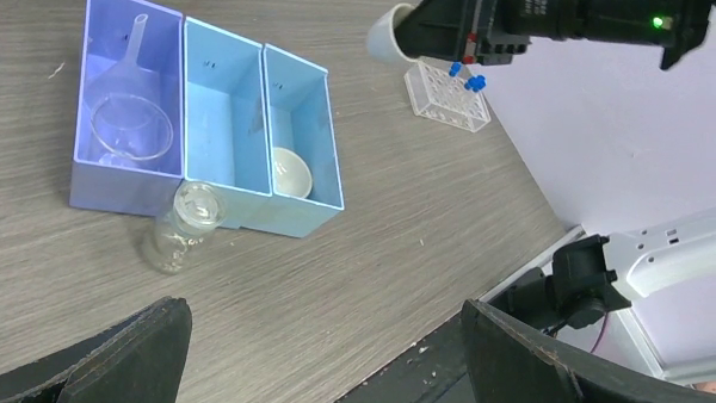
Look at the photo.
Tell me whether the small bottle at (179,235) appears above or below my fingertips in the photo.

above

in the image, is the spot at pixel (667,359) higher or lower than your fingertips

lower

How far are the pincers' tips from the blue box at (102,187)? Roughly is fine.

27 cm

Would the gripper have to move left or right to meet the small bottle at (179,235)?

left

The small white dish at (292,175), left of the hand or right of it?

left

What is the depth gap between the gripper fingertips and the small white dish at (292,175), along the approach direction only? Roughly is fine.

28 cm

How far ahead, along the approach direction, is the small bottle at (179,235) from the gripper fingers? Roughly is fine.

15 cm

